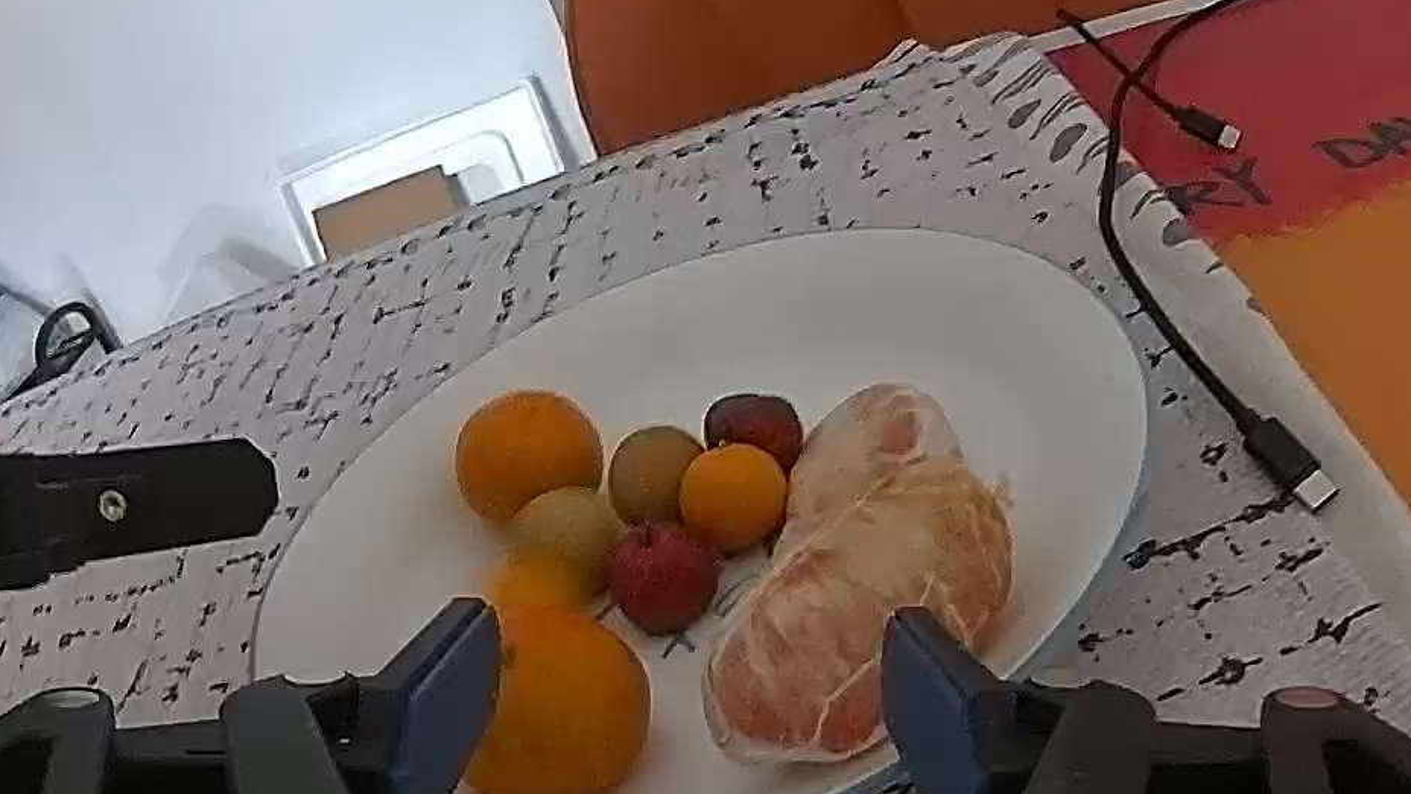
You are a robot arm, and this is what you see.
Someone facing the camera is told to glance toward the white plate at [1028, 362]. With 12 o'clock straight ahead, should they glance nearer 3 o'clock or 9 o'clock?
9 o'clock
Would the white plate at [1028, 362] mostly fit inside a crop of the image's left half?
no
